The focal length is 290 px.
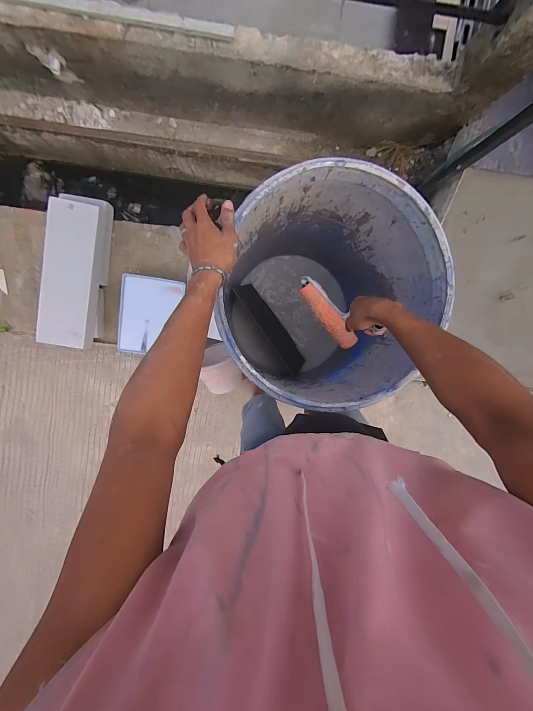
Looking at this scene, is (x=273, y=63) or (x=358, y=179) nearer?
(x=358, y=179)

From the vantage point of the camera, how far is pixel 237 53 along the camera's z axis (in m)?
1.01

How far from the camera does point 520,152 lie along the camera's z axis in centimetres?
119.1

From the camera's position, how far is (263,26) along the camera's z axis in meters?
1.09

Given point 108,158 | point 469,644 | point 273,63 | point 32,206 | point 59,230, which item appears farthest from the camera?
point 32,206

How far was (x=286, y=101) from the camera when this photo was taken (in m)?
1.16

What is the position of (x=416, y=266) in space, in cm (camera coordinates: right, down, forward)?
(34.3, -20.2, 65.2)

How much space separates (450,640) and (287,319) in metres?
1.08

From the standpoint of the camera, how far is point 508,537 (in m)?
0.22

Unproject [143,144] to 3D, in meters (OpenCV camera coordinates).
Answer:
(-0.593, -1.019, 1.382)

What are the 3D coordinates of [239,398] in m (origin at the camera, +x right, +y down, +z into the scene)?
(-0.132, 0.205, 1.375)

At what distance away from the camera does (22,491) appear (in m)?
1.41

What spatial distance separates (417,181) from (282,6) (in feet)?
2.94

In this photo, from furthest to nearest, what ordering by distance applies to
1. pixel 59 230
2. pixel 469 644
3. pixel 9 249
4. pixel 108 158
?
1. pixel 108 158
2. pixel 9 249
3. pixel 59 230
4. pixel 469 644

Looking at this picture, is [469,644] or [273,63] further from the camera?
[273,63]

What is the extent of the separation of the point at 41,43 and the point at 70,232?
0.65m

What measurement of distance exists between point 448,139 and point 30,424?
2.31 meters

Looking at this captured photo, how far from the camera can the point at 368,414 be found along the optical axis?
1.45 metres

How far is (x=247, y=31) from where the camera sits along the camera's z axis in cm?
97.2

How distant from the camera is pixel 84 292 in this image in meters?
1.21

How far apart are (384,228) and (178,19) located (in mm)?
1073

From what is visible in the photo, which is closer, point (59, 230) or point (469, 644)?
point (469, 644)

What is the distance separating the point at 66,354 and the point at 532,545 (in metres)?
1.59
